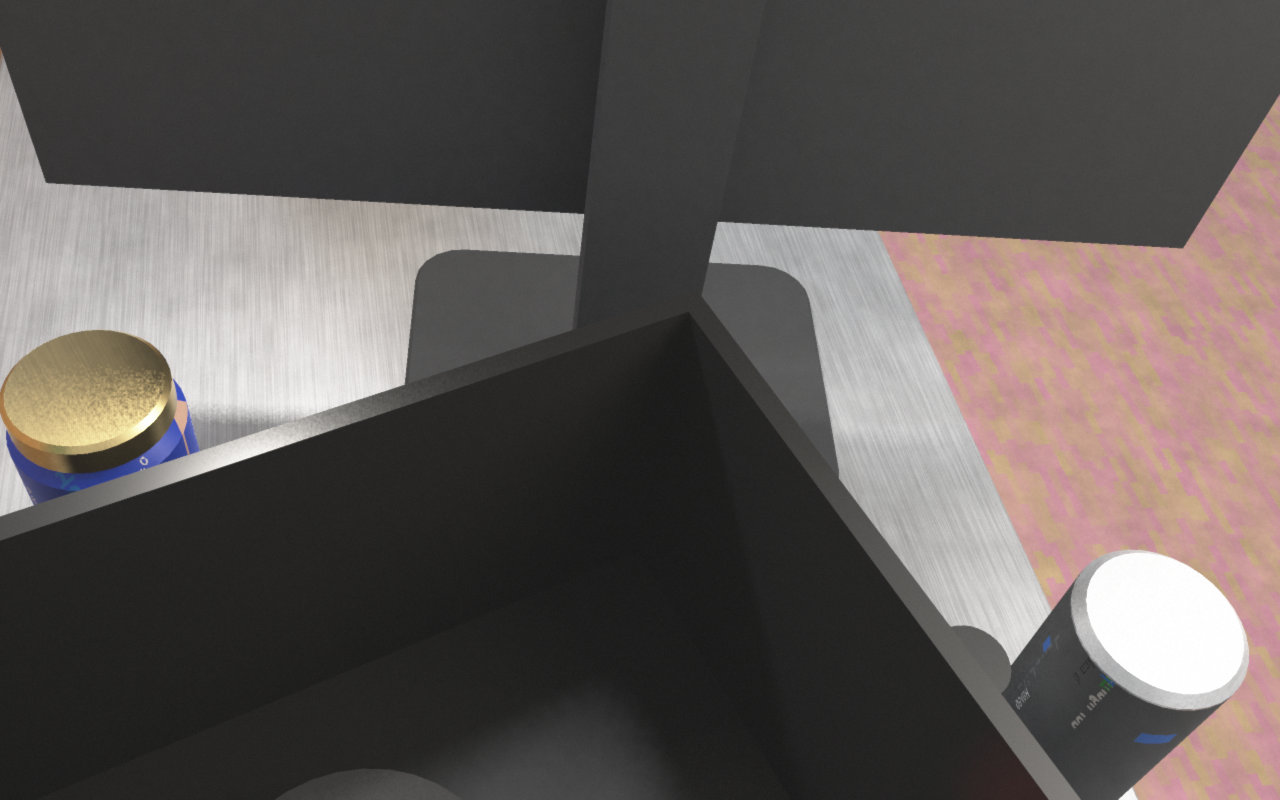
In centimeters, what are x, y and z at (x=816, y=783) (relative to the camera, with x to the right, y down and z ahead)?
(7.0, 15.2, 49.0)

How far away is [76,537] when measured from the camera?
38.2 centimetres

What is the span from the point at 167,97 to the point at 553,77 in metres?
0.16

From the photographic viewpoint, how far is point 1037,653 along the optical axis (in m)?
0.48

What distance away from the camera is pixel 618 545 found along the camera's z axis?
22.49 inches

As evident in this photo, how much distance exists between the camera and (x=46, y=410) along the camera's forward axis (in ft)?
1.38

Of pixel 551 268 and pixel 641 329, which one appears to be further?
pixel 551 268

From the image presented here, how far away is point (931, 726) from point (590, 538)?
0.650 ft

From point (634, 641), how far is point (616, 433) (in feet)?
0.37

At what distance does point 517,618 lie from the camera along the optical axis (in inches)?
21.91

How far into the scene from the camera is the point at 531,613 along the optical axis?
1.834 feet

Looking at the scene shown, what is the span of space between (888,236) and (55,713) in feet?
5.78

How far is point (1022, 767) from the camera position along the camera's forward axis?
0.36m

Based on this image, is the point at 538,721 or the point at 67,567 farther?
the point at 538,721

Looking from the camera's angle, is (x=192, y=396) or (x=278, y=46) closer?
(x=278, y=46)

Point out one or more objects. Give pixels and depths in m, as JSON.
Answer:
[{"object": "monitor", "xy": [660, 133], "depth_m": 0.489}]

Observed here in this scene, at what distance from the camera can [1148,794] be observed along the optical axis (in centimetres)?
147.4

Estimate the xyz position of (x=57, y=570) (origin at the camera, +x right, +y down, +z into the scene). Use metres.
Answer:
(-0.183, 0.054, 0.389)
